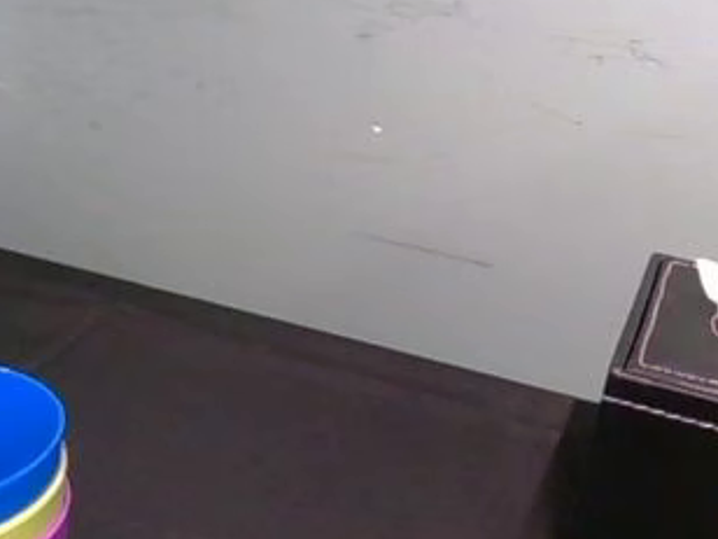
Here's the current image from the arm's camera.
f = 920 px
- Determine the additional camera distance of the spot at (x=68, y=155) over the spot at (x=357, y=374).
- 0.404 m
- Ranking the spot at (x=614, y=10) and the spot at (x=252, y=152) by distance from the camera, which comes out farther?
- The spot at (x=252, y=152)
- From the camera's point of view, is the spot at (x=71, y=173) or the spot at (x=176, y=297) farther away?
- The spot at (x=71, y=173)
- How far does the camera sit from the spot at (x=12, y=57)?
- 0.859 m
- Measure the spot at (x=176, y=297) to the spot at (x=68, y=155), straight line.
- 0.396 m
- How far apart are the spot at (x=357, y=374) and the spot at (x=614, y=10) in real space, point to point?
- 0.341 m
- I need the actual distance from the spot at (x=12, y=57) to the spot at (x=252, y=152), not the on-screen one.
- 0.235 m
